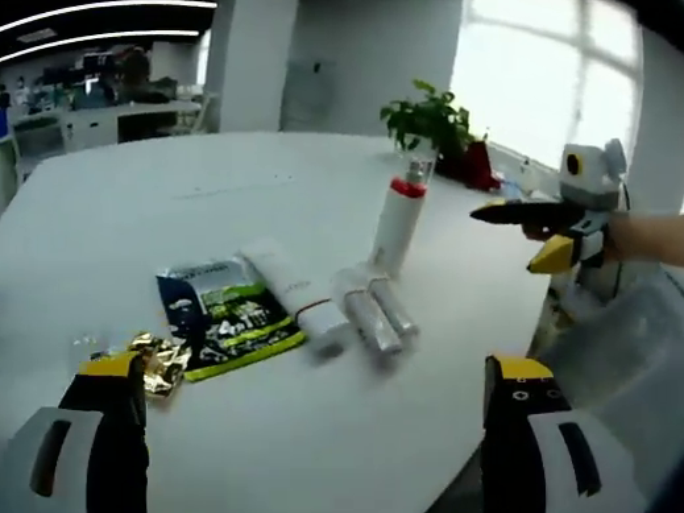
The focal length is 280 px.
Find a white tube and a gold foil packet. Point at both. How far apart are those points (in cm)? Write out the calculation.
White tube: pixel (306, 300), depth ≈ 26.9 cm
Gold foil packet: pixel (166, 359), depth ≈ 20.1 cm
Offset across the image ≈ 12.9 cm
Depth offset = 26.9 - 20.1 = 6.8 cm
Total distance = √(offset across the image² + depth offset²) = √(12.9² + 6.8²) = 14.6 cm
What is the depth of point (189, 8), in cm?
376.6
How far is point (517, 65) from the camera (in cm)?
160.6
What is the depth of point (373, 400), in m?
0.207
